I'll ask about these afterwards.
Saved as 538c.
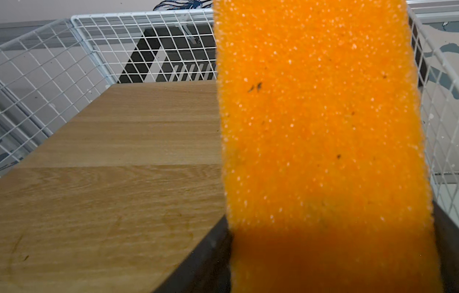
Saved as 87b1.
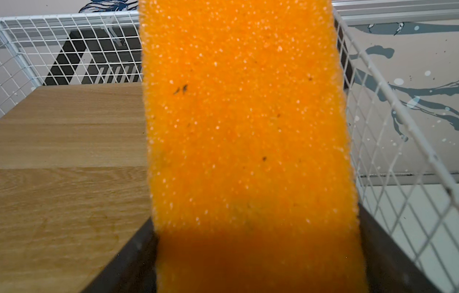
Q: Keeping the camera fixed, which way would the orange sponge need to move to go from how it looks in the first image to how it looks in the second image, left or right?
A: Left
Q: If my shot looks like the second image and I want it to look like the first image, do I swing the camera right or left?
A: Left
